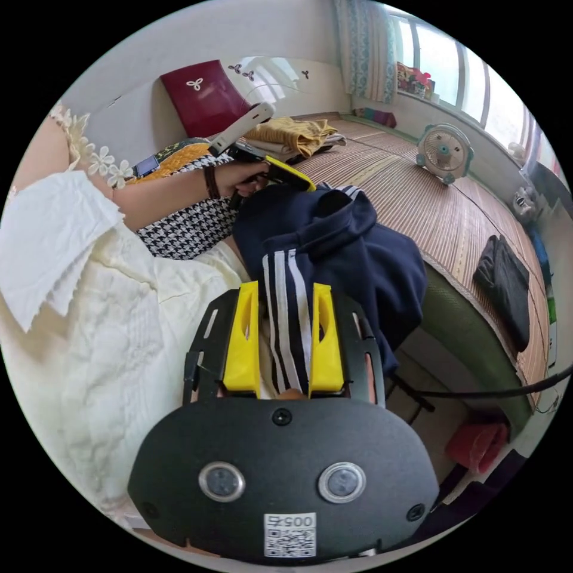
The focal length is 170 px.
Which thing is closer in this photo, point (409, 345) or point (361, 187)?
point (361, 187)

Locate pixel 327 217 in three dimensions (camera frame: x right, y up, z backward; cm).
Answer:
(6.9, 12.5, -27.1)

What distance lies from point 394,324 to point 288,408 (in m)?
0.286

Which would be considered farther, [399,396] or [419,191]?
[399,396]

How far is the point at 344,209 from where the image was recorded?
0.901 feet

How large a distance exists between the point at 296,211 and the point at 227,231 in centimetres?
48.4

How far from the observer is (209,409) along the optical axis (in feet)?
0.147

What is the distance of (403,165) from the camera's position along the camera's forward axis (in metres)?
0.581

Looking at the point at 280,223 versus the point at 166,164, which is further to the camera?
the point at 166,164

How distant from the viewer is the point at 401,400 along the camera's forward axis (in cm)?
61.2

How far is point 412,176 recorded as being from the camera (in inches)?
20.92

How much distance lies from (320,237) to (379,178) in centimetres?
51.7

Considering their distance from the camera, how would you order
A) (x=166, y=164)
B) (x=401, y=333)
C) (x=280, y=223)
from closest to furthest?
(x=401, y=333)
(x=280, y=223)
(x=166, y=164)

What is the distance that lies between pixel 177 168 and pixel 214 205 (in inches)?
8.01

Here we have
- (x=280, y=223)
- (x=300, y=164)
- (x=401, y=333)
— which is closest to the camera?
(x=401, y=333)

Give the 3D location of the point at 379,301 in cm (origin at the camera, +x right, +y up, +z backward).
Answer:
(15.6, -2.0, -25.9)

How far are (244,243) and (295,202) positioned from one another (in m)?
0.139

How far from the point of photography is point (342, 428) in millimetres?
41

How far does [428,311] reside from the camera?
36.5 cm

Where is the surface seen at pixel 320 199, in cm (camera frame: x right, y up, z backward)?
(6.9, 19.2, -32.1)

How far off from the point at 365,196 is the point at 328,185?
197 mm

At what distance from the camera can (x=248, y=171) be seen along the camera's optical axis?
0.834 feet

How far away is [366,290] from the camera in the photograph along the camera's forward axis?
0.247 meters
